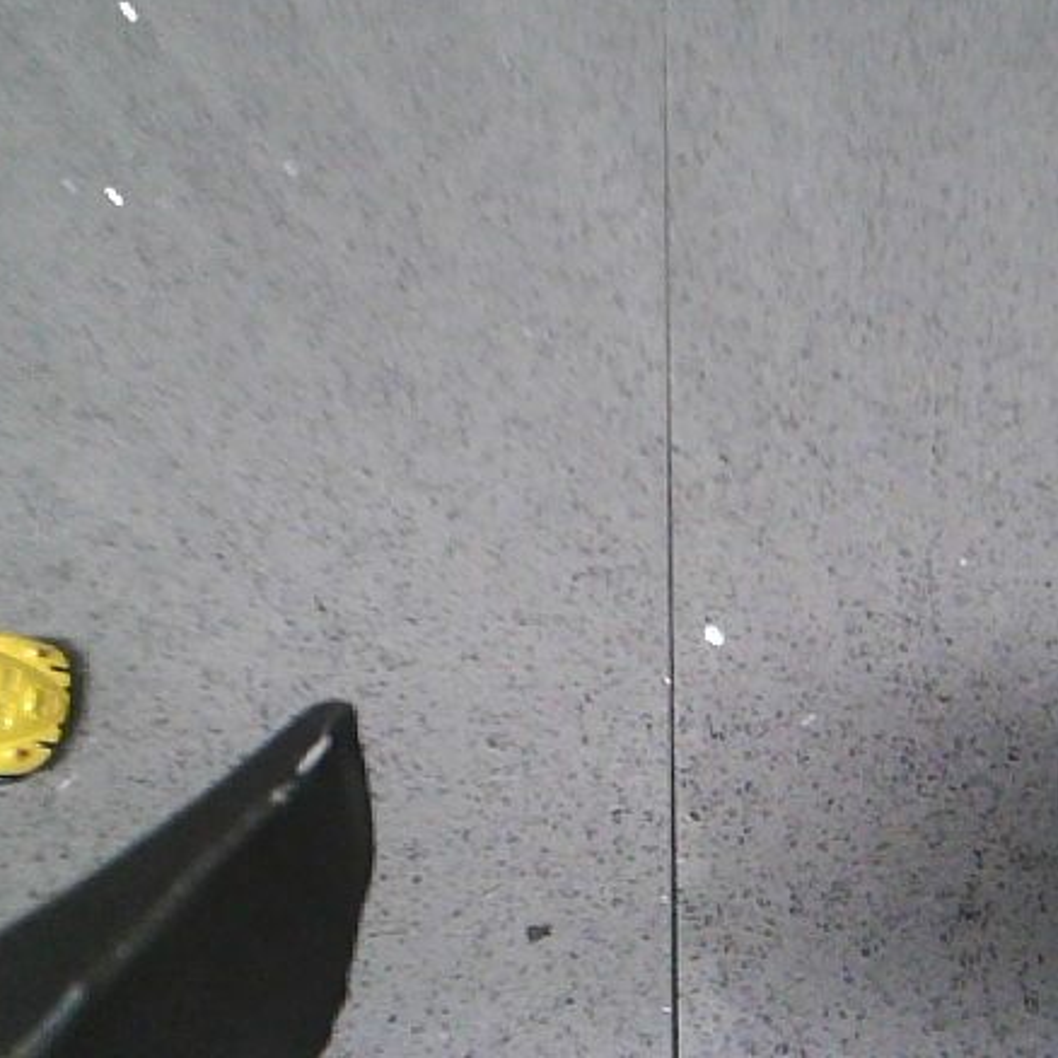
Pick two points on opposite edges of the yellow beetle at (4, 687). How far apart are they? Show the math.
Real span ≈ 4.6 cm
Opposite edges: (4, 634), (4, 779)
Span in pixels = 779 - 634 = 145 px
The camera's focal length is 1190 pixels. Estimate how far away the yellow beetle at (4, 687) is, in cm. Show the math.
Distance = focal length × real span / span in pixels = 1190 × 4.6 / 145 = 37.8 cm
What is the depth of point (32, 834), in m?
0.38
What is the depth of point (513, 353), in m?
0.44
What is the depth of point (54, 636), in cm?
41.0
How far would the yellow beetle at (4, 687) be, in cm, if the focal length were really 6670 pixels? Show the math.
Distance = focal length × real span / span in pixels = 6670 × 4.6 / 145 = 211.6 cm
